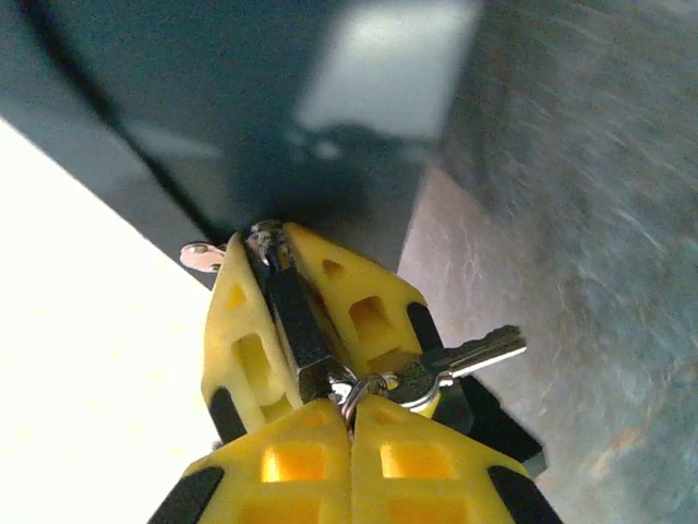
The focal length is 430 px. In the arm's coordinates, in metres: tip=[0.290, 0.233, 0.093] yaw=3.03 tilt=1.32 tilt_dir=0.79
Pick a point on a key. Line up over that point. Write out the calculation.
Key: at (471, 354)
Spot straight below the gripper: (495, 357)
Offset right in the picture ≈ -0.003 m
Offset up in the picture ≈ -0.004 m
Picture right, in the arm's axes = (cos(yaw), sin(yaw)) = (cos(3.03), sin(3.03)) = (-0.994, 0.111)
Picture up, in the arm's axes = (-sin(yaw), cos(yaw)) = (-0.111, -0.994)
Move = offset right × picture right + offset up × picture up = -0.003 × (-0.994, 0.111) + (-0.004) × (-0.111, -0.994) = (0.003, 0.004) m
New position = tip + move = (0.290, 0.233) + (0.003, 0.004) = (0.293, 0.237) m
Length of the move = √(0.003² + 0.004²) = 0.005 m
Lined up before the move (within 0.02 m)? 0.005 < 0.02, so yes
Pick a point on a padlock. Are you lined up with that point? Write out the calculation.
Padlock: at (292, 317)
Spot straight below the gripper: (495, 357)
Offset right in the picture ≈ -0.025 m
Offset up in the picture ≈ 0.006 m
Picture right, in the arm's axes = (cos(yaw), sin(yaw)) = (cos(3.03), sin(3.03)) = (-0.994, 0.111)
Picture up, in the arm's axes = (-sin(yaw), cos(yaw)) = (-0.111, -0.994)
Move = offset right × picture right + offset up × picture up = -0.025 × (-0.994, 0.111) + 0.006 × (-0.111, -0.994) = (0.024, -0.009) m
New position = tip + move = (0.290, 0.233) + (0.024, -0.009) = (0.314, 0.224) m
Length of the move = √(0.024² + (-0.009)²) = 0.026 m
Lined up (within 0.02 m)? 0.026 ≥ 0.02, so no
